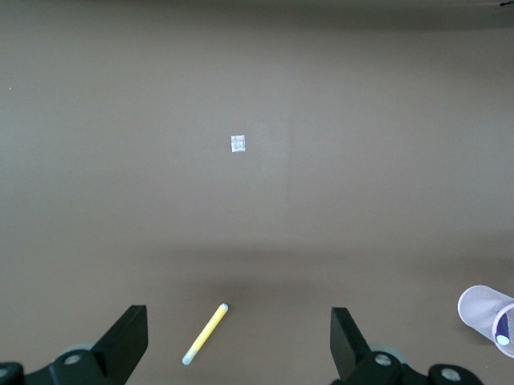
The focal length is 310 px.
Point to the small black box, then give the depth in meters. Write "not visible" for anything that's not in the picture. not visible
Give the sideways, vertical and forward/back distances from the fingertips to the small white scrap at 237,143. Write "not visible" for anything that's not in the picture. The small white scrap at 237,143 is 0.030 m to the left, 0.122 m up and 0.408 m forward.
